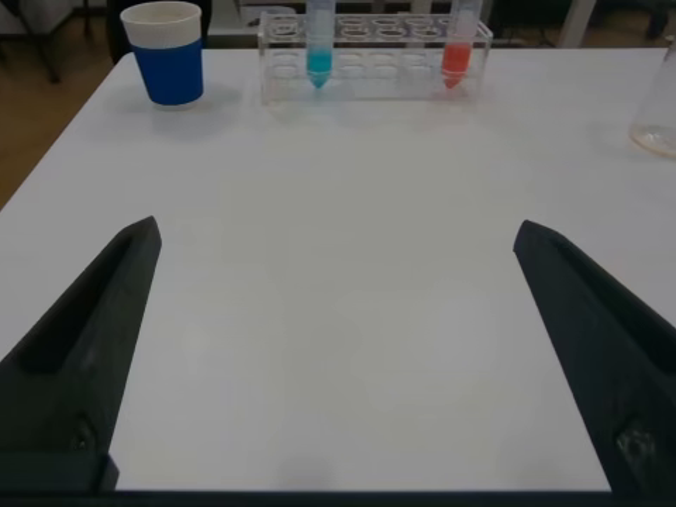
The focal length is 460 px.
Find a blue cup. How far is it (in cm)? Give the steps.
Position in the image: (164, 42)
Edge pixels: (136, 56), (200, 53)
Apparent size = sqrt((200 - 136)**2 + (56 - 53)**2) = 64 px
Real size ~ 6.3 cm
Depth = focal length * real size / apparent size = 460 * 6.3 / 64 = 45.3 cm
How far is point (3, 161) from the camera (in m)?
1.750
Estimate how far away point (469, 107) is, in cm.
49.4
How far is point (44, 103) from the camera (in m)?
2.110
